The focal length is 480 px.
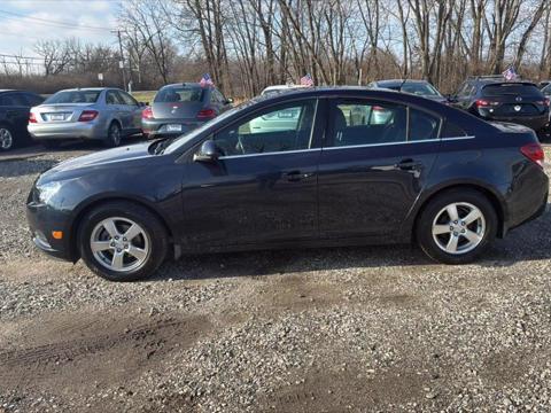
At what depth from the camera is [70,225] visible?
4.28 meters

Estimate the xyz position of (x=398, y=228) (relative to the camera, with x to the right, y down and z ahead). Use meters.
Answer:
(1.12, 0.20, 4.33)

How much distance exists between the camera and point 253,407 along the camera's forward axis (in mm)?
2655

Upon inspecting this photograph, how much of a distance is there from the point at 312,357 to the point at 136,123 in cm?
1229

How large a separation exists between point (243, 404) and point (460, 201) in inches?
106

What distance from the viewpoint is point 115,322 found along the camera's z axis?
370 cm

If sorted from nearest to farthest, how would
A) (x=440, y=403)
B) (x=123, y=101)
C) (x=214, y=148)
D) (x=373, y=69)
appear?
1. (x=440, y=403)
2. (x=214, y=148)
3. (x=123, y=101)
4. (x=373, y=69)

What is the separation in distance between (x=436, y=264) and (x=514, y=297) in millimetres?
856

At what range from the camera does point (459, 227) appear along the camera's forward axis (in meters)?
4.33

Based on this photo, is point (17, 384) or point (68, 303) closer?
point (17, 384)

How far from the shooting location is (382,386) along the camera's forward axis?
2741mm

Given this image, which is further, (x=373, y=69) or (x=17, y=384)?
(x=373, y=69)

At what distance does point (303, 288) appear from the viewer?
160 inches

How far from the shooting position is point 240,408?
2.65m

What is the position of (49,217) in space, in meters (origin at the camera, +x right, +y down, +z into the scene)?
(-1.93, 0.09, 4.31)

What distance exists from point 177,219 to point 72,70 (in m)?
68.3

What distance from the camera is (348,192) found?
4198 millimetres

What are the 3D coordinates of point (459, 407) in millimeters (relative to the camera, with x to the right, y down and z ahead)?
(984, 1076, 2518)

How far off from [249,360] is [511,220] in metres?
2.82

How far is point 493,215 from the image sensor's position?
4309 mm

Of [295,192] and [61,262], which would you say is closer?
[295,192]

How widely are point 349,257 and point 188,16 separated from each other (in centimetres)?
3249

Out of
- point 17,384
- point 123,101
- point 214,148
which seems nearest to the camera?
point 17,384
